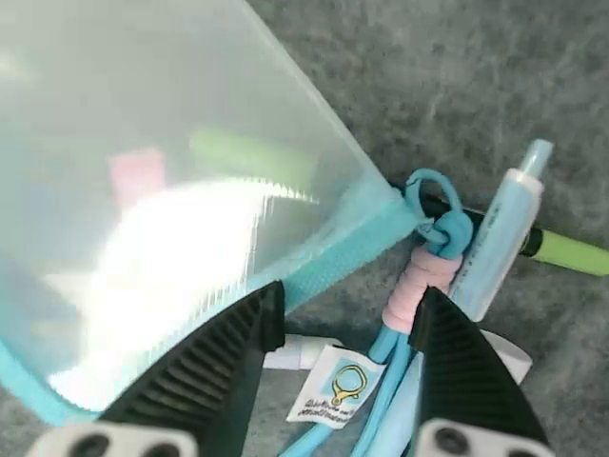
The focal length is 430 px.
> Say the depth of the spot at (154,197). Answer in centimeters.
14.7 centimeters.
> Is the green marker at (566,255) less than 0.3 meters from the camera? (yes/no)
Yes.
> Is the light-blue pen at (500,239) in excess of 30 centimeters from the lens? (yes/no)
No.
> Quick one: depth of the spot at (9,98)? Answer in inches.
5.8 inches.
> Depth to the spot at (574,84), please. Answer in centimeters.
13.6 centimeters.
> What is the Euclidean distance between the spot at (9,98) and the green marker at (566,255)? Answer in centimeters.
19.5 centimeters.
